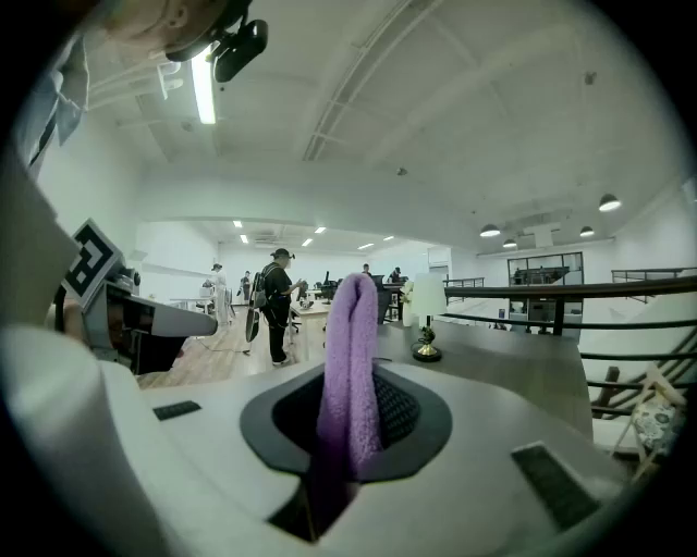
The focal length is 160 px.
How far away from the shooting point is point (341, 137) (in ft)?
7.683

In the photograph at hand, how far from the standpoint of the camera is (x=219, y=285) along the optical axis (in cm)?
407.2

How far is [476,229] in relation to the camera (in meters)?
5.073

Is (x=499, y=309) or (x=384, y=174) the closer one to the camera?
(x=384, y=174)

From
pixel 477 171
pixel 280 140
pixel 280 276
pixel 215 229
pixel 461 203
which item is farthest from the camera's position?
pixel 215 229

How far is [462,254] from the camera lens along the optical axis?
5.355 metres

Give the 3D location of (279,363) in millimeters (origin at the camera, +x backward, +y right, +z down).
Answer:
(-1922, -937, 1181)

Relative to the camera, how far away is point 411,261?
6.059 meters

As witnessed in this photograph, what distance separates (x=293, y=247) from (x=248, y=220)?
11.915 ft

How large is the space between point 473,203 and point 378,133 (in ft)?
11.064

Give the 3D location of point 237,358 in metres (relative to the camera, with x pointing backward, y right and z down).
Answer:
(-1.998, -1.659, 1.238)

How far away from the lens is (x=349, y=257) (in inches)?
268.83

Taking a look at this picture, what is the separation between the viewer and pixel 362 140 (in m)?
2.438

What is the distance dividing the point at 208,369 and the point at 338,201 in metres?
3.386

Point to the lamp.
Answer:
(427,316)

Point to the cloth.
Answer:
[351, 337]

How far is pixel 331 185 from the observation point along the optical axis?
9.424 ft

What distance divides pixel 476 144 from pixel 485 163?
60.9 centimetres

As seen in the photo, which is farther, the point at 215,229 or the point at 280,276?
the point at 215,229
